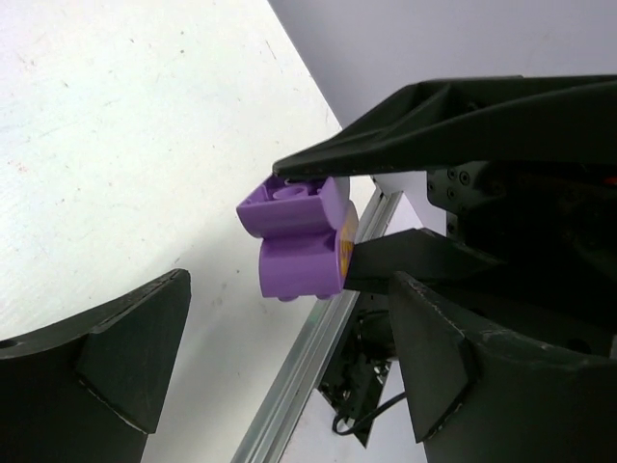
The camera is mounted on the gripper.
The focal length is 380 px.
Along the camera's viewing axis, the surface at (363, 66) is 22 in out.
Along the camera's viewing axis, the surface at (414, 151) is 5 in out.
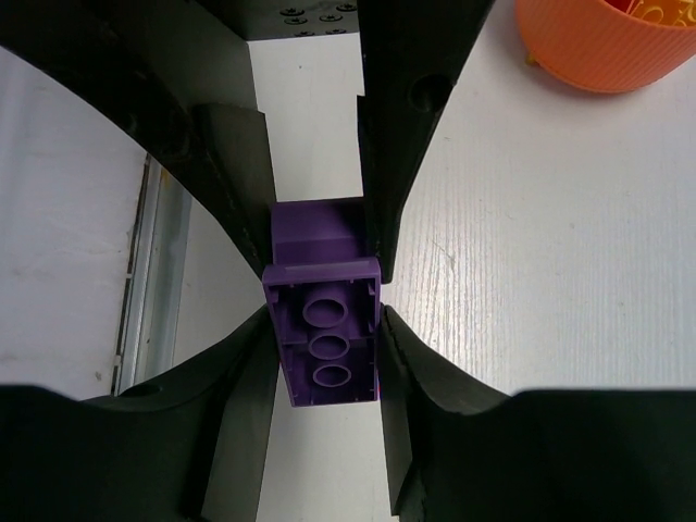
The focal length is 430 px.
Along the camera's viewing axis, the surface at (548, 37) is 12 in out.
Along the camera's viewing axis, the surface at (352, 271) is 5 in out.
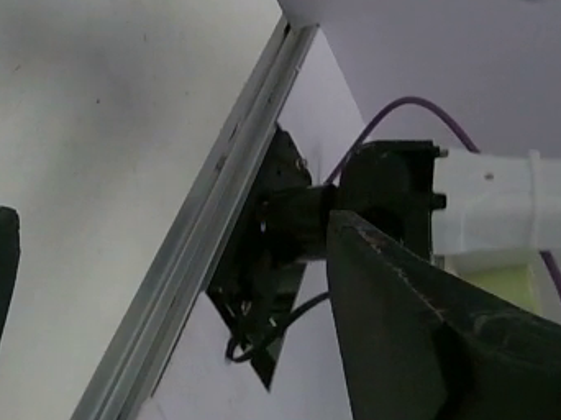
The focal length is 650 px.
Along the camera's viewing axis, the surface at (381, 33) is 29 in out.
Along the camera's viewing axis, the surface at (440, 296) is 4 in out.
